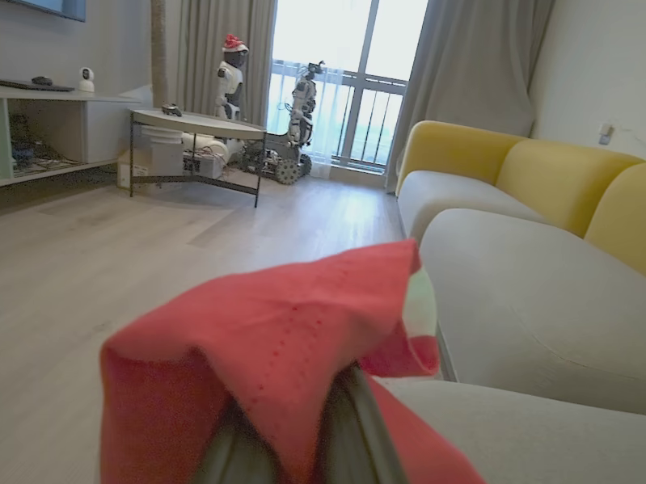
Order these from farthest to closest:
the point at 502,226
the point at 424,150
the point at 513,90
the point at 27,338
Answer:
the point at 513,90
the point at 424,150
the point at 502,226
the point at 27,338

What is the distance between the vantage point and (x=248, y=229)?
6.830 ft

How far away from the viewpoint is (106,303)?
46.63 inches

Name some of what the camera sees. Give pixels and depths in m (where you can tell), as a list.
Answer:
- low table (193, 125): 2.068 m
- cloth (282, 339)

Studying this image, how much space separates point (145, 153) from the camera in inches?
89.40

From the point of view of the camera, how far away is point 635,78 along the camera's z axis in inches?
82.06

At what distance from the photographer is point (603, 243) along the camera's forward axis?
4.952 feet

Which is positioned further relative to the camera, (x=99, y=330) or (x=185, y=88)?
(x=185, y=88)

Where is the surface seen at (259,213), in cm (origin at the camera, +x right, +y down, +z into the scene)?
(-37.9, -16.8, 238.5)

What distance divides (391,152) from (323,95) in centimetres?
84.3

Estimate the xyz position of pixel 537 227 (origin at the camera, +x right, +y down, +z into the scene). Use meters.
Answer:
(0.768, -0.053, 1.492)

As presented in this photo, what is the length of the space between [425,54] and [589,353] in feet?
11.01

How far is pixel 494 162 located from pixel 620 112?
2.434 ft

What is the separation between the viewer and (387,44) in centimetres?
368.1

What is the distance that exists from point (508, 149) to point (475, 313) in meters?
2.13

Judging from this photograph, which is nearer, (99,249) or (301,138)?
(99,249)

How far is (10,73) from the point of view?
190.2 centimetres

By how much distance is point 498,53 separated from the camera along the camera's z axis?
10.894ft
